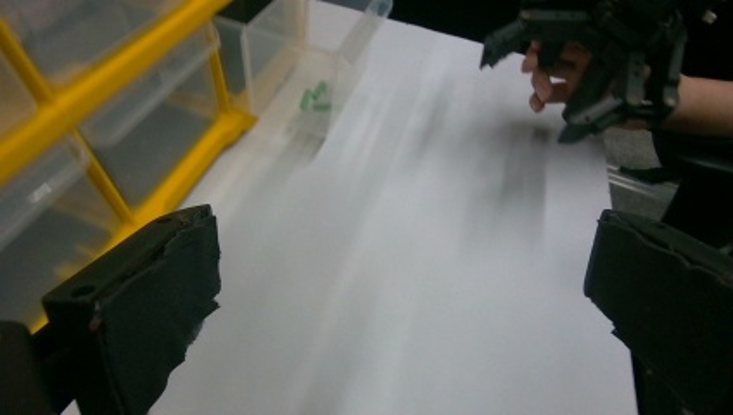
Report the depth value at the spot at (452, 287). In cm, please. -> It's 27cm away.
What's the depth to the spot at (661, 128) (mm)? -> 376mm.
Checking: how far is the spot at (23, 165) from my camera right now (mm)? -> Depth: 160mm.
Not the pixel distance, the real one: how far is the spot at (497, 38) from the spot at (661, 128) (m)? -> Around 0.23m.
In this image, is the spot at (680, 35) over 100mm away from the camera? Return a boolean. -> True
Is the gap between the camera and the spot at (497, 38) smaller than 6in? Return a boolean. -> False
